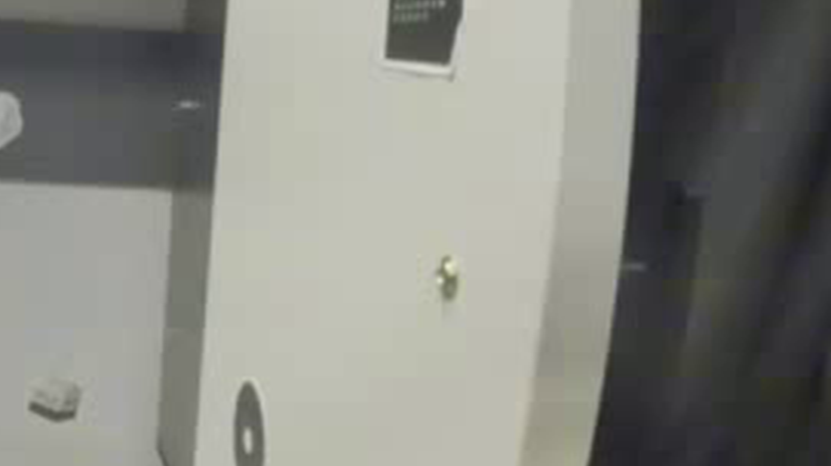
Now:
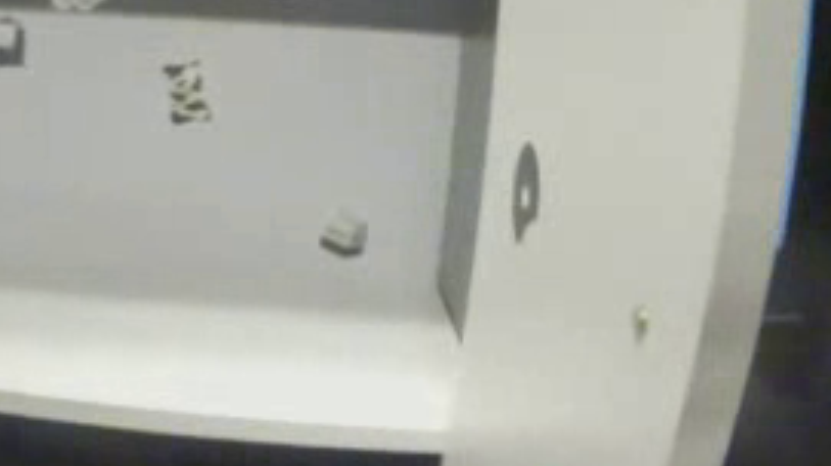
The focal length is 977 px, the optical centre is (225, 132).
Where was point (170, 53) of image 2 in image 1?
out of view
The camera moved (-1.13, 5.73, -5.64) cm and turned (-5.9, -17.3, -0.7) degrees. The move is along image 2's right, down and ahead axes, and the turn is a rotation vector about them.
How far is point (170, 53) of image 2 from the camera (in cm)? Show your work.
Same point in image 1: out of view, so can't triangulate
Estimated depth ≈ 72.6 cm
